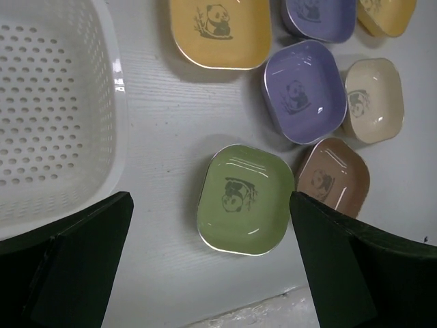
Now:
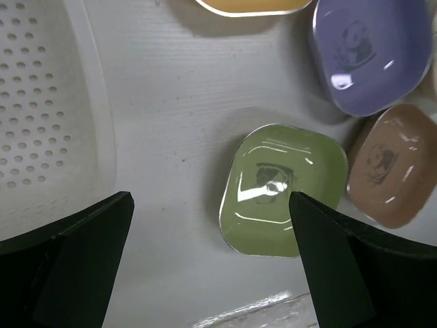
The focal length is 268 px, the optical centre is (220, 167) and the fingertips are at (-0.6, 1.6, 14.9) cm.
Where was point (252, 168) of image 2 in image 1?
[222, 181]
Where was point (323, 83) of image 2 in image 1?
[275, 120]
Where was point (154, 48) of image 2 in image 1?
[152, 86]
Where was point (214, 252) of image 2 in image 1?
[190, 252]
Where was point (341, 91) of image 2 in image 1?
[287, 126]
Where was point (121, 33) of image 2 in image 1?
[129, 74]
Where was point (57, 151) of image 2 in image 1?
[70, 155]
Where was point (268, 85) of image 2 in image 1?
[233, 118]
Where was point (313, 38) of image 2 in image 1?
[265, 88]
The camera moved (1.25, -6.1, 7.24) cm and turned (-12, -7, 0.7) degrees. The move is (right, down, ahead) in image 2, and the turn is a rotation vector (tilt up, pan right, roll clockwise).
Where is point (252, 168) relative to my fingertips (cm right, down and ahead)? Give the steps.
Same point in image 1: (222, 181)
Lens distortion: small
With the camera's turn undone = (222, 181) rotated by (12, 7, -0.7) degrees = (255, 124)
Parallax in y = 124 - 168 = -44 px
Pixels from centre = 124 - 167 = -43 px
Depth = (focal length * move down - pixels from centre * move ahead) / parallax = (268 * (-6.1) - (-43) * 7.24) / (-44) = (-1634.8 - (-311.32)) / (-44) = -1323.48 / (-44) = 30.1 cm
Right of the camera = (x - centre x) * depth / focal length = (252 - 220) * 30.1 / 268 = 3.6 cm
Down from the camera = (y - centre y) * depth / focal length = (168 - 167) * 30.1 / 268 = 0.1 cm
From the fingertips = (right, down, depth) - fingertips = (3.6, 0.1, 30.1) - (-0.6, 1.6, 14.9) = (4.2, -1.5, 15.2) cm
If I closed now, would that point be between the fingertips? no
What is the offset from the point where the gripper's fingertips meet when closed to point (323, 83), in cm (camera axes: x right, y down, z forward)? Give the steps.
Same point in image 1: (275, 120)
Lens distortion: small
With the camera's turn undone = (275, 120) rotated by (12, 7, -0.7) degrees = (314, 55)
Parallax in y = 55 - 83 = -28 px
Pixels from centre = 55 - 167 = -112 px
Depth = (focal length * move down - pixels from centre * move ahead) / parallax = (268 * (-6.1) - (-112) * 7.24) / (-28) = (-1634.8 - (-810.88)) / (-28) = -823.92 / (-28) = 29.4 cm
Right of the camera ≈ 11.5 cm
Down from the camera ≈ -9.4 cm
From the fingertips = (right, down, depth) - fingertips = (11.5, -9.4, 29.4) - (-0.6, 1.6, 14.9) = (12.1, -11.0, 14.5) cm
If I closed now, would that point be between the fingertips? no
